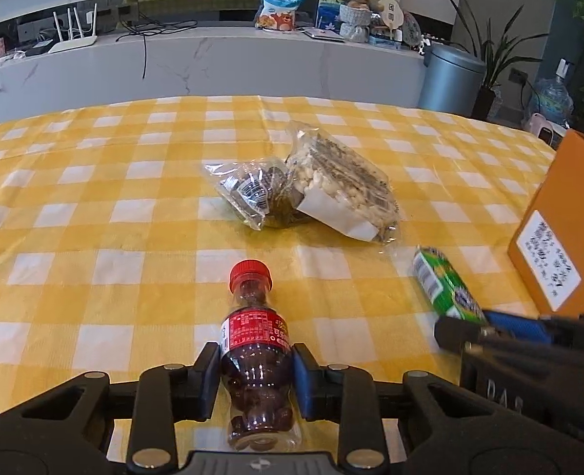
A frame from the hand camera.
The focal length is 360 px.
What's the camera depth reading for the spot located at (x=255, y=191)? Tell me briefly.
Depth: 0.216 m.
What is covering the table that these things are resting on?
A yellow and white checked tablecloth
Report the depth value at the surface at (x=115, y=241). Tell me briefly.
It's about 0.213 m away.
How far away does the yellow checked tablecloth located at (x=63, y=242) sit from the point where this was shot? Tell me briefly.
About 0.206 m from the camera.
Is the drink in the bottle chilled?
I can't tell from a photo how cold the drink is.
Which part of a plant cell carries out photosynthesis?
The chloroplast
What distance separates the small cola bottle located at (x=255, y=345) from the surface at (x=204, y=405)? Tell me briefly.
Looks like 0.038 m.
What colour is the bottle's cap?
Red
